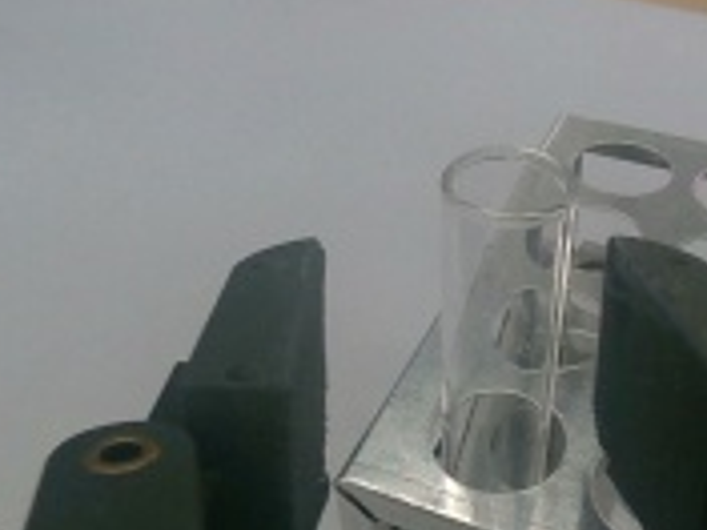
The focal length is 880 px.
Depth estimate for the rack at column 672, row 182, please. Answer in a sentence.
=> In camera coordinates, the rack at column 672, row 182 has a depth of 6.3 inches.
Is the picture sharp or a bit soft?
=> A bit soft and grainy
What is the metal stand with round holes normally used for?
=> It is normally used to hold test tubes upright.
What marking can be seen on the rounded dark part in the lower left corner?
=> It has a dark round hole with a brass-coloured ring around it.
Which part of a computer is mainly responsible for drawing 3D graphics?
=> The graphics card (GPU)
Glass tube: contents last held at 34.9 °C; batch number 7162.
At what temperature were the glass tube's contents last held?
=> 34.9 °C
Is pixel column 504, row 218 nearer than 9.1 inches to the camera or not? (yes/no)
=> yes
